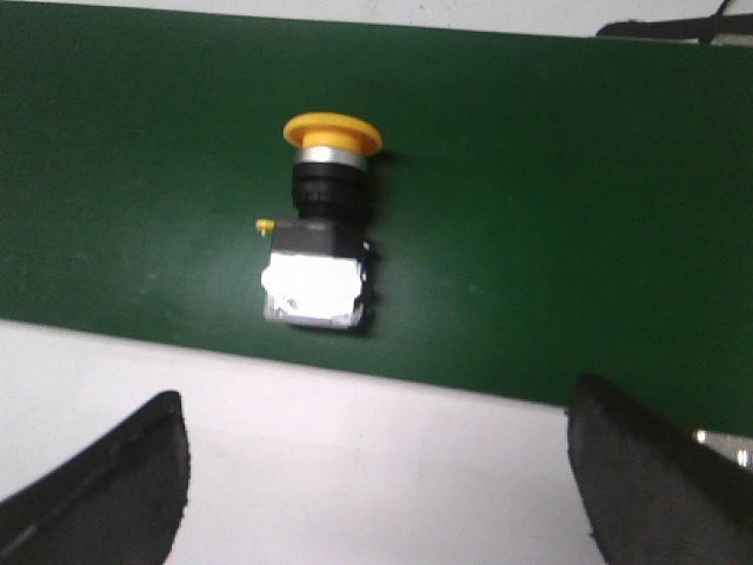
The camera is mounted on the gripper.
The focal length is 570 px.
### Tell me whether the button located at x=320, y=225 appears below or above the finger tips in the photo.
Above

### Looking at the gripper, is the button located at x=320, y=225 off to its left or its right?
Left

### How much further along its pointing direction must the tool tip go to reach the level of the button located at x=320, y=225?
10.5 cm

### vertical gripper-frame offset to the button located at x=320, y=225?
Up by 1.2 cm

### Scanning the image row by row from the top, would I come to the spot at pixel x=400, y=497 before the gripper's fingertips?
No

